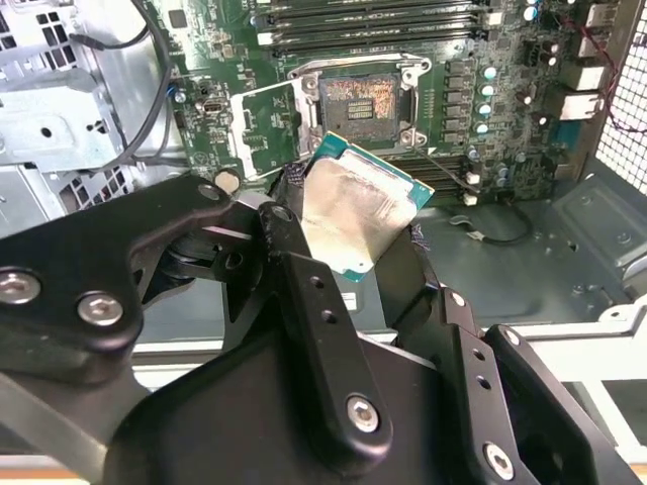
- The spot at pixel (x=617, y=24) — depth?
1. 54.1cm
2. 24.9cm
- 2
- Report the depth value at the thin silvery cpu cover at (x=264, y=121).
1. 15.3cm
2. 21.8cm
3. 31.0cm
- 3
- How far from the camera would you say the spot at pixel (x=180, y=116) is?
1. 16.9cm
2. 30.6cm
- 2
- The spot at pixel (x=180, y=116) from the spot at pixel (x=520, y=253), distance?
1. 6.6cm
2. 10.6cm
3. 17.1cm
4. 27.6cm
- 4
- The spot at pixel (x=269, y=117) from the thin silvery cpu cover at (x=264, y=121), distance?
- 0.5cm.
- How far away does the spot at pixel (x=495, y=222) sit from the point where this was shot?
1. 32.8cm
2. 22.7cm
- 1
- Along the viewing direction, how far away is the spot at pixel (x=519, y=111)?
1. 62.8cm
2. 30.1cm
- 2
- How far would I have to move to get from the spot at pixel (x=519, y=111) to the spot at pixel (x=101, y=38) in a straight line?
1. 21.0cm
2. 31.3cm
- 2
